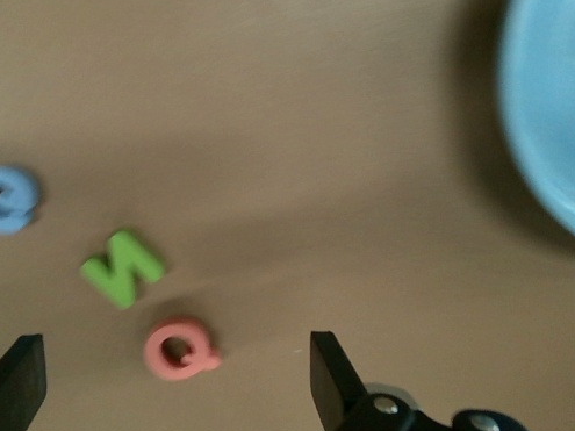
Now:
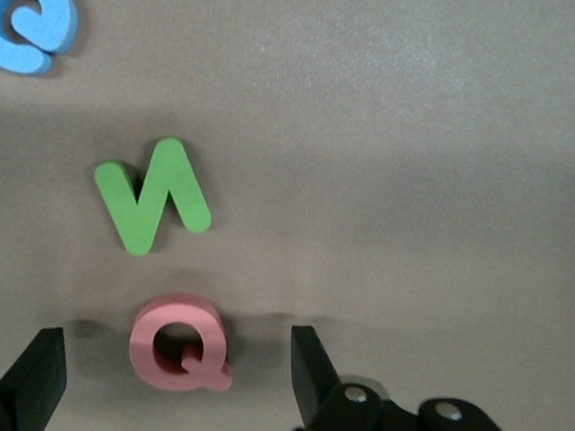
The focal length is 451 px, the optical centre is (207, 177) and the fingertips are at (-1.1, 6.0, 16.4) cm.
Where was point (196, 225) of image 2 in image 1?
[155, 275]
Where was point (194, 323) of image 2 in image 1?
[181, 334]
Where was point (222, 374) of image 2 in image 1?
[212, 357]
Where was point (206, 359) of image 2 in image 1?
[198, 352]
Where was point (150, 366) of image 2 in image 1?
[163, 368]
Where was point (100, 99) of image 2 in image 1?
[70, 227]
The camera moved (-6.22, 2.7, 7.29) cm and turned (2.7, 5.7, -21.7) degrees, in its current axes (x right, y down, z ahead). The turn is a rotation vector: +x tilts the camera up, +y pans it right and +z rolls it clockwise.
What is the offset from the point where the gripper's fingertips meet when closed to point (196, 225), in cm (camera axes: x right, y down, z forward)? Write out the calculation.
In image 1: (155, 275)
Lens distortion: small
Corrected for the turn = (155, 275) rotated by (-2.7, -5.7, 21.7) degrees = (71, 264)
Disparity in x = 71 - 196 = -125 px
Pixels from centre = 71 - 207 = -136 px
Depth = (focal length * move right - pixels from centre * move ahead) / disparity = (451 * (-6.22) - (-136) * 7.29) / (-125) = (-2805.22 - (-991.44)) / (-125) = -1813.78 / (-125) = 14.5 cm
Right of the camera = (x - centre x) * depth / focal length = (196 - 207) * 14.5 / 451 = -0.4 cm
Down from the camera = (y - centre y) * depth / focal length = (225 - 177) * 14.5 / 451 = 1.5 cm
From the fingertips = (right, down, depth) - fingertips = (-0.4, 1.5, 14.5) - (-1.1, 6.0, 16.4) = (0.7, -4.5, -1.9) cm
Between the fingers? no
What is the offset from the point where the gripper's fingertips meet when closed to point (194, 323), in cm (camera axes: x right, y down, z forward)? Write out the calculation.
In image 1: (181, 334)
Lens distortion: small
Corrected for the turn = (181, 334) rotated by (-2.7, -5.7, 21.7) degrees = (73, 331)
Disparity in x = 73 - 194 = -121 px
Pixels from centre = 73 - 207 = -134 px
Depth = (focal length * move right - pixels from centre * move ahead) / disparity = (451 * (-6.22) - (-134) * 7.29) / (-121) = (-2805.22 - (-976.86)) / (-121) = -1828.36 / (-121) = 15.1 cm
Right of the camera = (x - centre x) * depth / focal length = (194 - 207) * 15.1 / 451 = -0.4 cm
Down from the camera = (y - centre y) * depth / focal length = (323 - 177) * 15.1 / 451 = 4.9 cm
From the fingertips = (right, down, depth) - fingertips = (-0.4, 4.9, 15.1) - (-1.1, 6.0, 16.4) = (0.7, -1.1, -1.3) cm
Between the fingers? maybe
